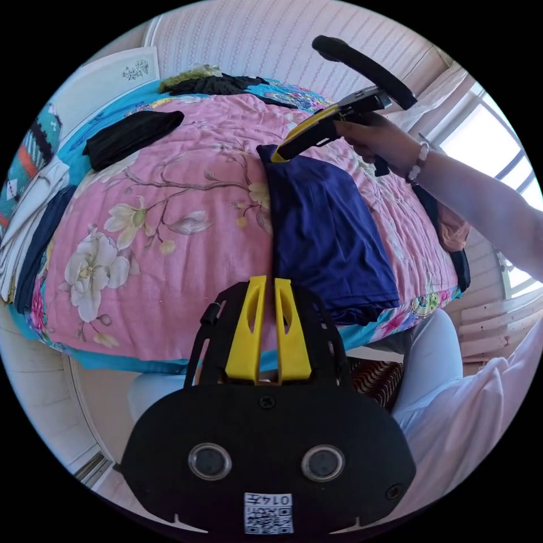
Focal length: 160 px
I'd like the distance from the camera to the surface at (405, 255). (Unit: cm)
about 32.3 cm

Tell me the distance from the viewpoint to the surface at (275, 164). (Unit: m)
about 0.260 m

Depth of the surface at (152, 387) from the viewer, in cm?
about 17.0 cm

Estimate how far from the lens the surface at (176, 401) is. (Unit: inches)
about 1.6 in

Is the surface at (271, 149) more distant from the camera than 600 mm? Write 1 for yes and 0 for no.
0

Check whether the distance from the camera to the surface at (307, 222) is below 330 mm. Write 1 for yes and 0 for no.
1

